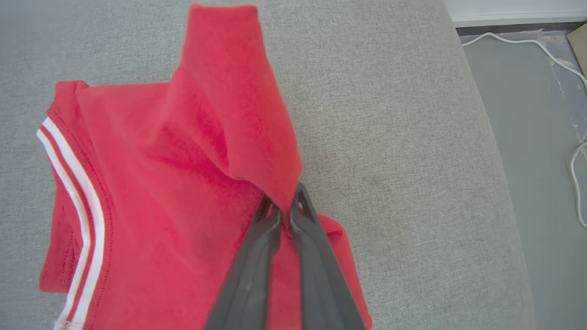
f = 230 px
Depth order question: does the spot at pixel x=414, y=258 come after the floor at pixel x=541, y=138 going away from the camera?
no
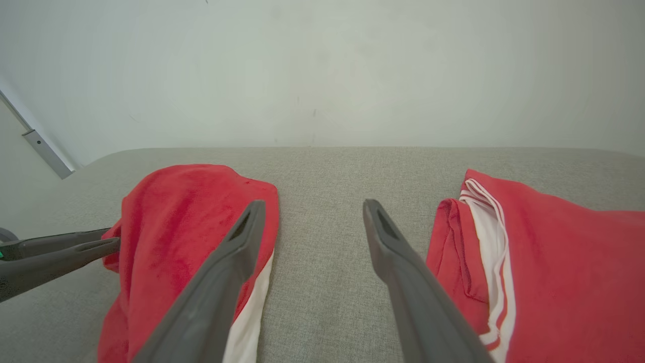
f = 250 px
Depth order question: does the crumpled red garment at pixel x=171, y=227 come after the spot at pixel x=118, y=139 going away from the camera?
no
